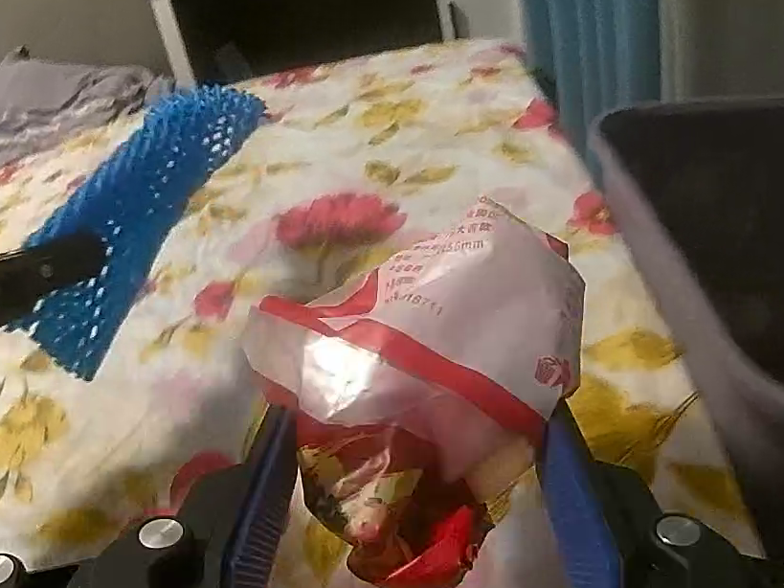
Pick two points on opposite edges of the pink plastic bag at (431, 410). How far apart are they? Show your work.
Real span ≈ 6.0 cm
Edges: (302, 470), (579, 342)
Apparent span = √((579 − 302)² + (470 − 342)²) = 305 px
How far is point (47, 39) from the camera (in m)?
1.582
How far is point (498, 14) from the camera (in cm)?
136.1
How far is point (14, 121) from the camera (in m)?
1.432
